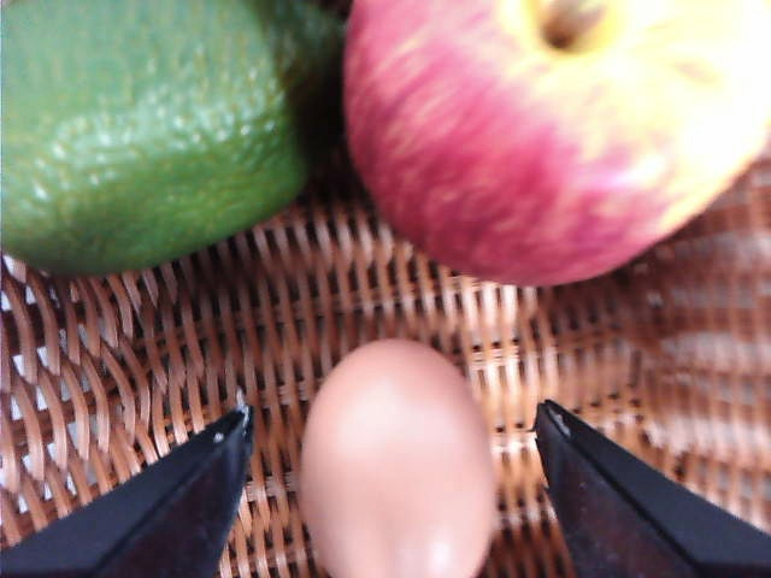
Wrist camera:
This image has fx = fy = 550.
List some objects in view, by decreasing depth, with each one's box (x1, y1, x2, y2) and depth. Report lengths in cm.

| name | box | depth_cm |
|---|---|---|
| brown wicker basket | [0, 146, 771, 578] | 13.2 |
| brown egg | [301, 340, 496, 578] | 10.8 |
| green avocado | [1, 0, 343, 275] | 9.1 |
| red yellow apple | [345, 0, 771, 284] | 7.1 |

